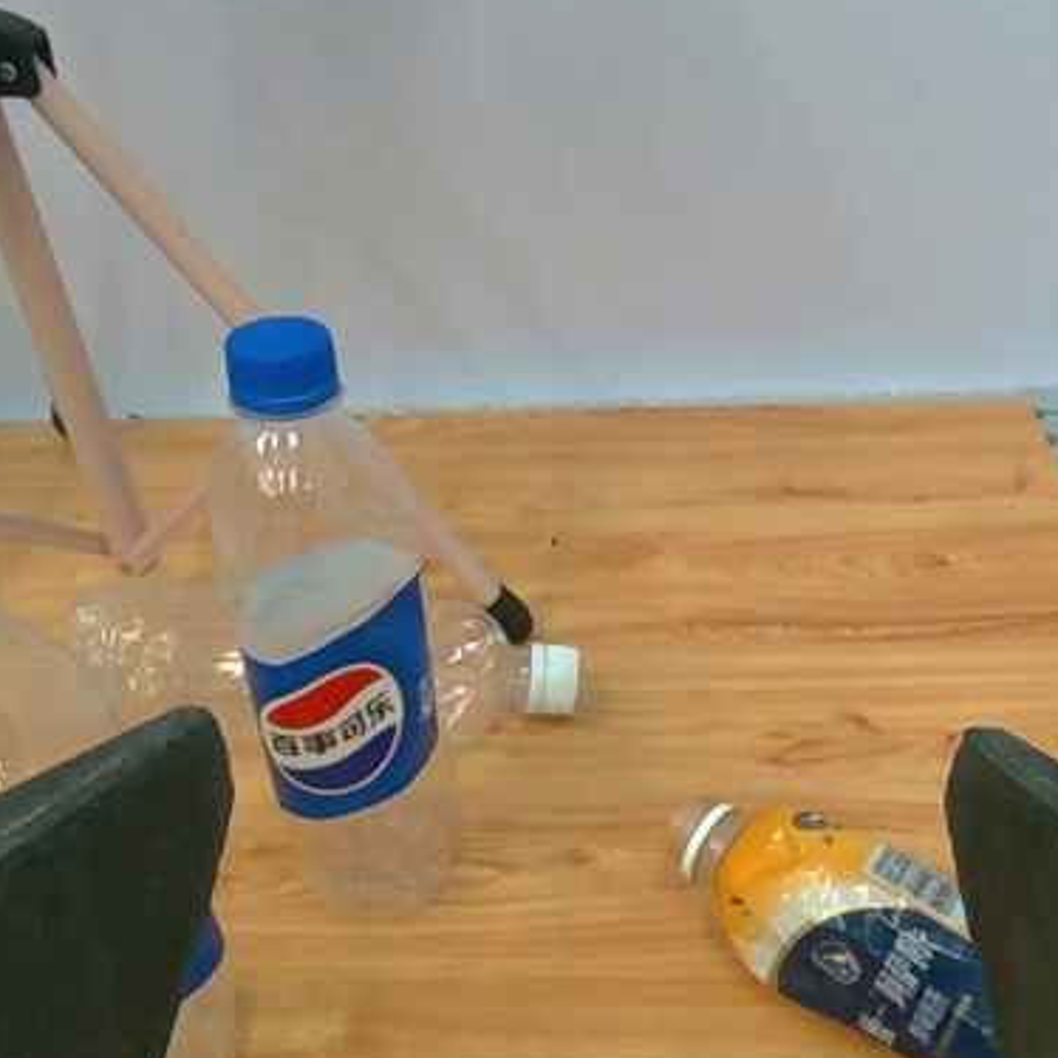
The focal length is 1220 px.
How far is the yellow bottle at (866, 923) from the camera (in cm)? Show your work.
Real size: about 6.2 cm
Opposite edges: (816, 1010), (908, 851)
Size in pixels = sqrt((908 - 816)^2 + (1010 - 851)^2) = 184 px
Depth = focal length * real size / size in pixels = 1220 * 6.2 / 184 = 41.1 cm
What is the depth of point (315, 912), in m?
0.466
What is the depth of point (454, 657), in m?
0.515
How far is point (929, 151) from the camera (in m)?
0.674
